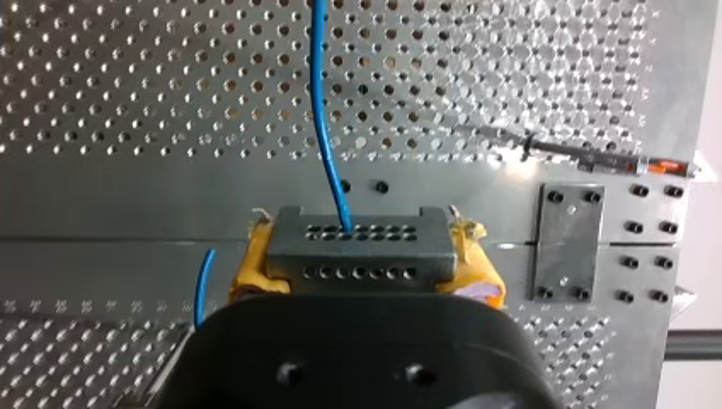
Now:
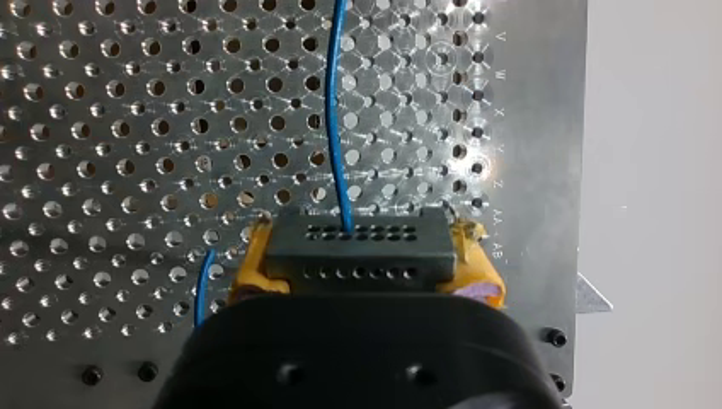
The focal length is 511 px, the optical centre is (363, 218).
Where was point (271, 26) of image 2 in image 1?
out of view
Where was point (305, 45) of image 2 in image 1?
out of view
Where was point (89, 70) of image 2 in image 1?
out of view
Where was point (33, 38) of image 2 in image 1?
out of view
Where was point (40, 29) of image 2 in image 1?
out of view
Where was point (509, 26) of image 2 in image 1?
out of view
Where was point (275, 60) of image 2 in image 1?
out of view
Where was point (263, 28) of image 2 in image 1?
out of view
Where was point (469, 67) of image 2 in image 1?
out of view
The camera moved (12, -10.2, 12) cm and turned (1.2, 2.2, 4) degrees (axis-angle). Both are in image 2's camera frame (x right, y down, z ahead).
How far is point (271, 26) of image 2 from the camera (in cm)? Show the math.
In image 1: out of view, so can't triangulate
Depth ≈ 28.0 cm
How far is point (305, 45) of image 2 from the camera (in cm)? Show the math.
In image 1: out of view, so can't triangulate
Depth ≈ 28.6 cm
